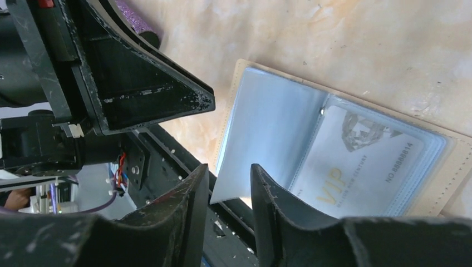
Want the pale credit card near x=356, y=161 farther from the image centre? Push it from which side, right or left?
left
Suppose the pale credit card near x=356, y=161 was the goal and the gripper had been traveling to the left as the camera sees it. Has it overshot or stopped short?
overshot
